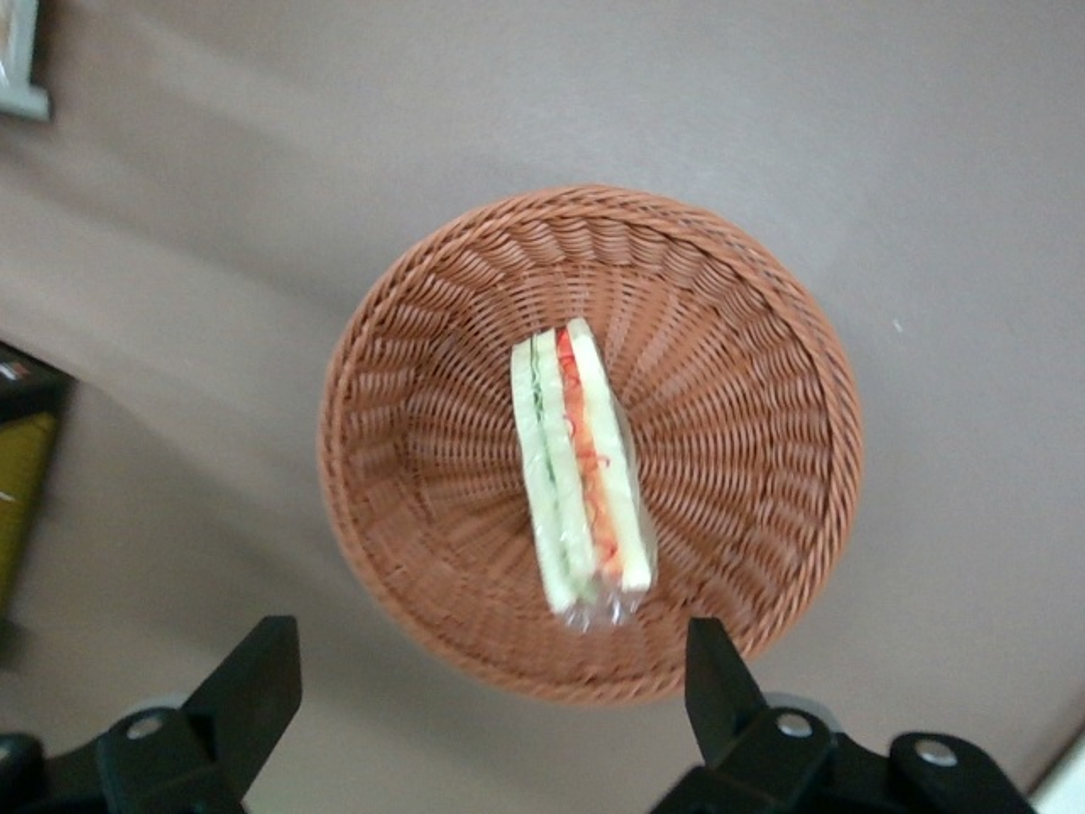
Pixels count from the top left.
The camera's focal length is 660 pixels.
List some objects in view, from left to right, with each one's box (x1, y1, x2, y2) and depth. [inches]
- black and yellow box: [0, 344, 71, 614], 15.7 in
- brown wicker basket: [319, 187, 861, 704], 14.9 in
- wrapped sandwich: [510, 319, 656, 629], 11.8 in

